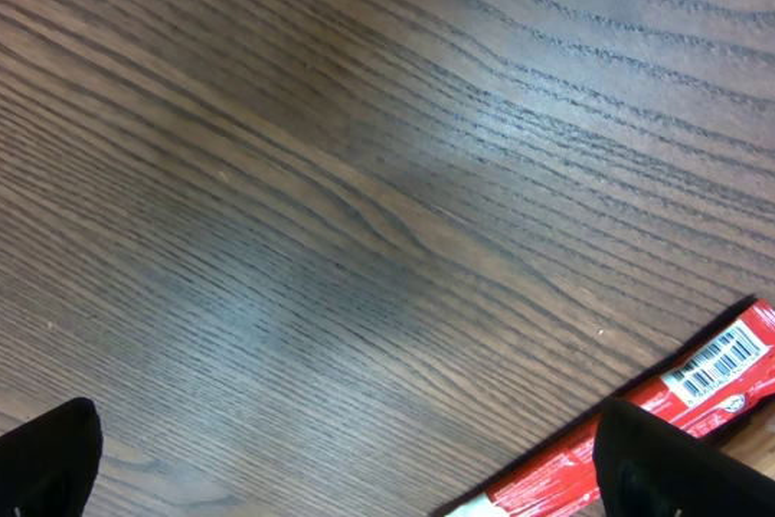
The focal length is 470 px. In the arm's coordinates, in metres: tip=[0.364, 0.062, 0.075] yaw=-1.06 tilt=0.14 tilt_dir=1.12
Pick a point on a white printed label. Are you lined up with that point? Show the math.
White printed label: at (728, 356)
Spot straight below the gripper: (356, 275)
Offset right in the picture ≈ 0.133 m
Offset up in the picture ≈ -0.023 m
Picture right, in the arm's axes = (cos(yaw), sin(yaw)) = (cos(-1.06), sin(-1.06)) = (0.489, -0.872)
Picture up, in the arm's axes = (-sin(yaw), cos(yaw)) = (0.872, 0.489)
Move = offset right × picture right + offset up × picture up = 0.133 × (0.489, -0.872) + (-0.023) × (0.872, 0.489) = (0.045, -0.127) m
Goal = tip + move = (0.364, 0.062) + (0.045, -0.127) = (0.409, -0.065) m
Length of the move = √(0.045² + (-0.127)²) = 0.135 m
Lined up (within 0.02 m)? 0.135 ≥ 0.02, so no
